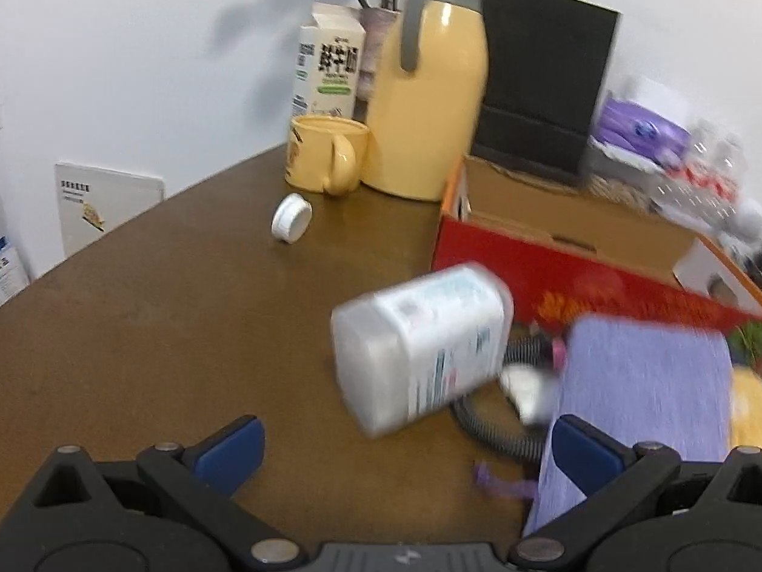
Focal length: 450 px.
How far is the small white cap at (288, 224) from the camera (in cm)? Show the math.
Actual size ≈ 4.4 cm
Opposite edges: (280, 241), (302, 196)
Size in pixels = √((302 − 280)² + (241 − 196)²) = 50 px
Distance from the camera = focal length × actual size / size in pixels = 450 × 4.4 / 50 = 39.6 cm
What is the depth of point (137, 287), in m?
0.29
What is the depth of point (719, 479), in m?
0.07
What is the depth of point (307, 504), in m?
0.18
